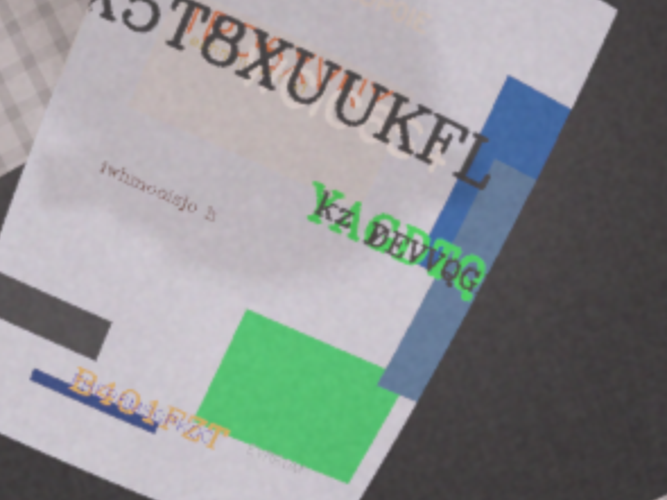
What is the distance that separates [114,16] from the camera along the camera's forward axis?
0.812ft

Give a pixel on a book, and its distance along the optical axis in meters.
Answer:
(267,184), 0.265 meters

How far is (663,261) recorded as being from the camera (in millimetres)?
318

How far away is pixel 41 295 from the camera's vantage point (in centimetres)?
27.0

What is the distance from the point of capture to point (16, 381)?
27.7cm
